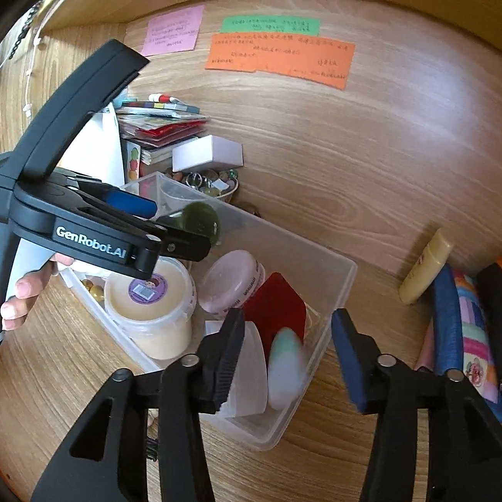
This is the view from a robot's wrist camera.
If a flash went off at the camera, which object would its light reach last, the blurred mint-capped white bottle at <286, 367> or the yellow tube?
the yellow tube
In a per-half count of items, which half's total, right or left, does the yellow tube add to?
right
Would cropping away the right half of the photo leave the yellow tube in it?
no
